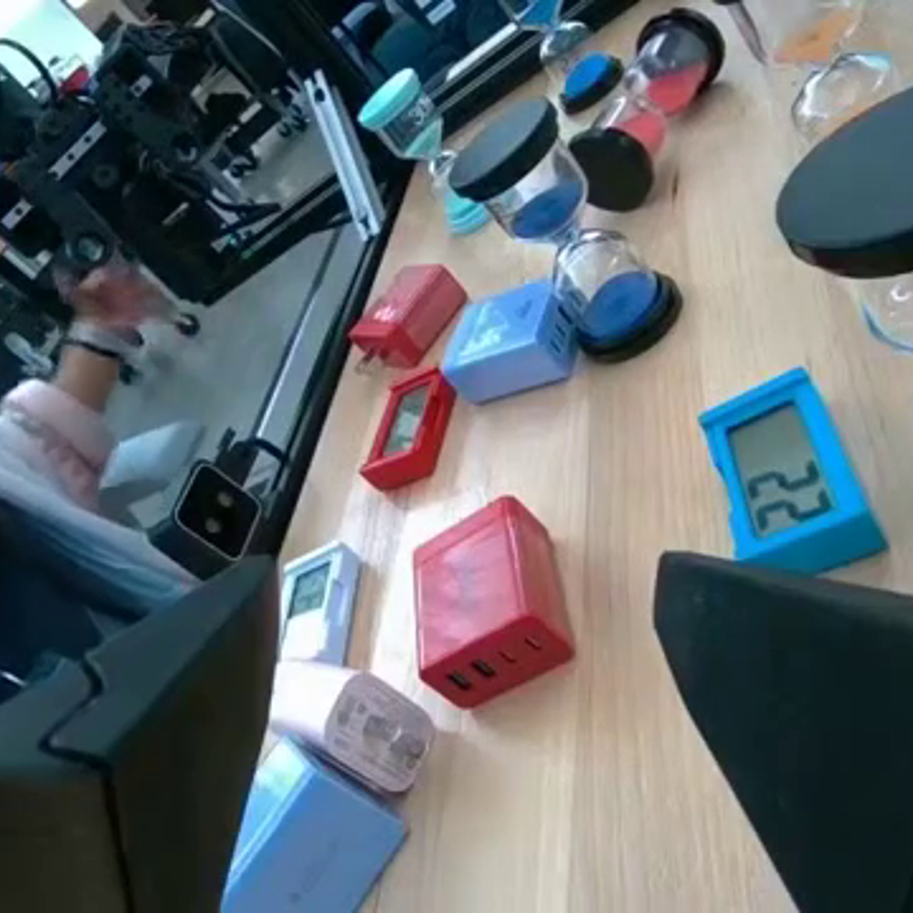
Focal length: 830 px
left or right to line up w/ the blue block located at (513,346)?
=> Right.
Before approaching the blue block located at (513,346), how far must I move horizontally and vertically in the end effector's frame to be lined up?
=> 3.8 centimeters right / 2.6 centimeters down.
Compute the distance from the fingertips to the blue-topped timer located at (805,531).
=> Around 14.1 centimeters.
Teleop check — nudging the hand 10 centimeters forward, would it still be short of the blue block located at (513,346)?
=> Yes.
